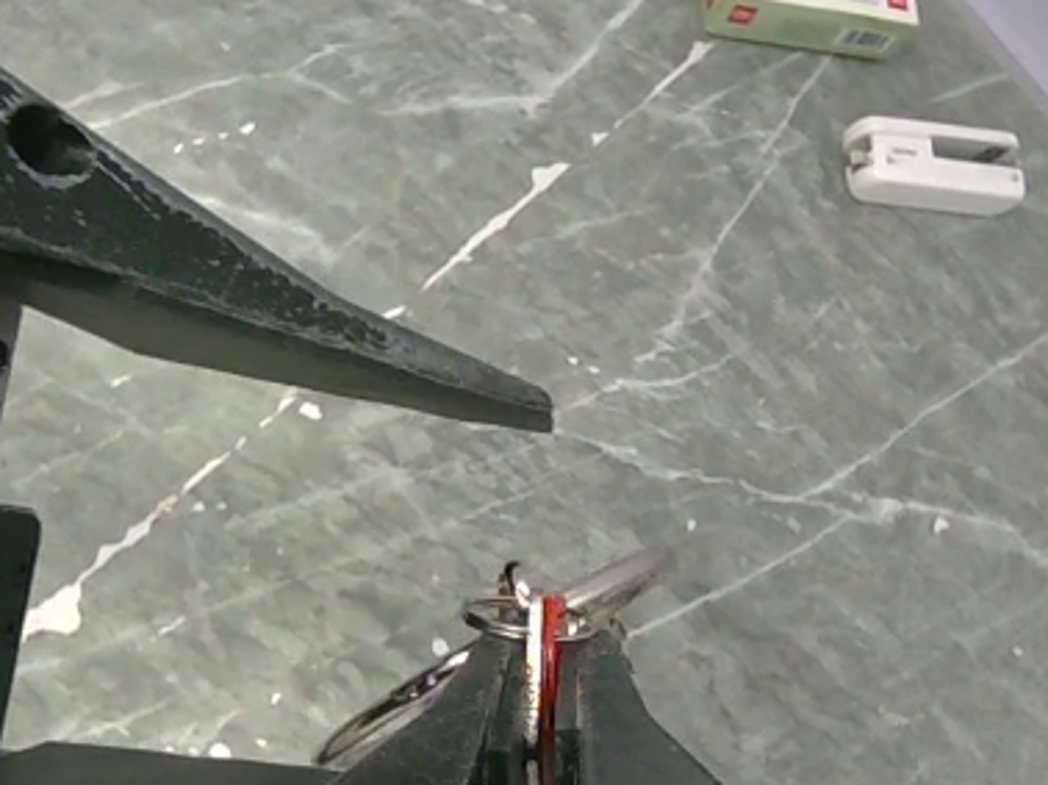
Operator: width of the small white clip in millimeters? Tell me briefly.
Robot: Around 43 millimeters, I'd say.
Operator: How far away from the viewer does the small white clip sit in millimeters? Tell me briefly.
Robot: 563 millimeters, roughly.
